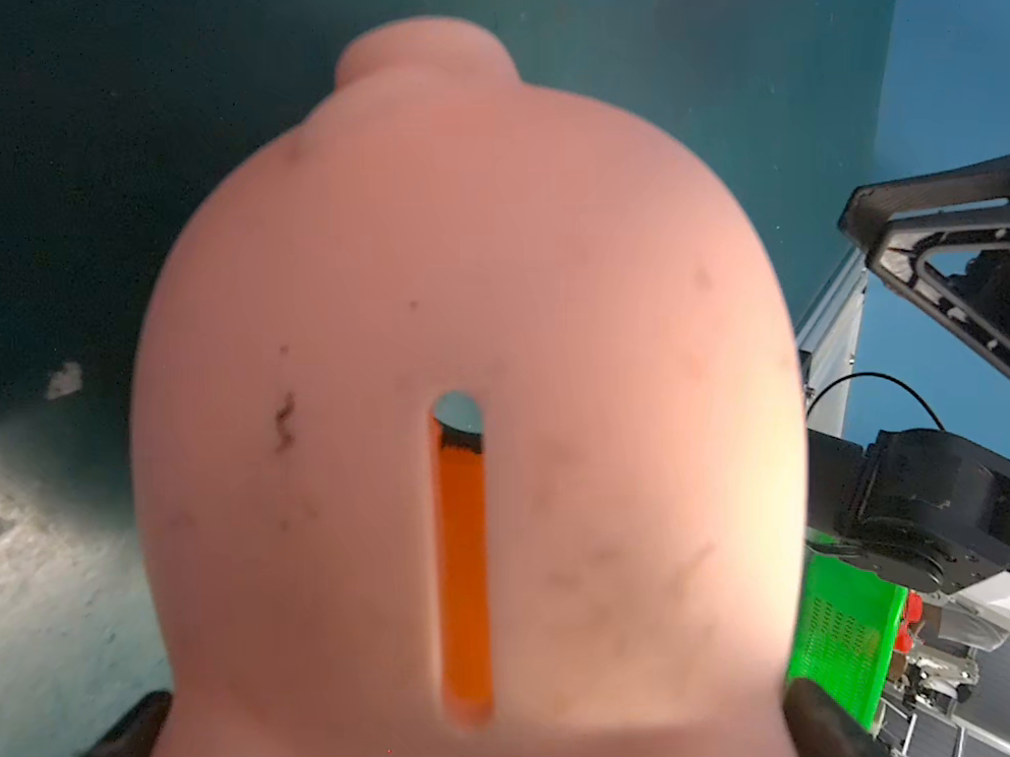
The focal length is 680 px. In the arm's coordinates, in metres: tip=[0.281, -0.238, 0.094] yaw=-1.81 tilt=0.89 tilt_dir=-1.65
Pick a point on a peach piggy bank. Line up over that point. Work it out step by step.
Peach piggy bank: at (453, 713)
Spot straight below the gripper: (481, 669)
Error right in the image: about -0.014 m
Error up in the image: about 0.012 m, ignoring height (the point only appears below the landing spot because of the viewpoint)
Image right, in the arm's axes = (cos(yaw), sin(yaw)) = (cos(-1.81), sin(-1.81)) = (-0.237, -0.972)
Image up, in the arm's axes = (-sin(yaw), cos(yaw)) = (0.972, -0.237)
Move = error right * image right + error up * image up = -0.014 * (-0.237, -0.972) + 0.012 * (0.972, -0.237) = (0.015, 0.011) m
Goal = tip + move = (0.281, -0.238) + (0.015, 0.011) = (0.296, -0.227) m
Distance to move = sqrt(0.015^2 + 0.011^2) = 0.019 m
Lined up to begin with (within 0.02 m)? 0.019 < 0.02, so yes
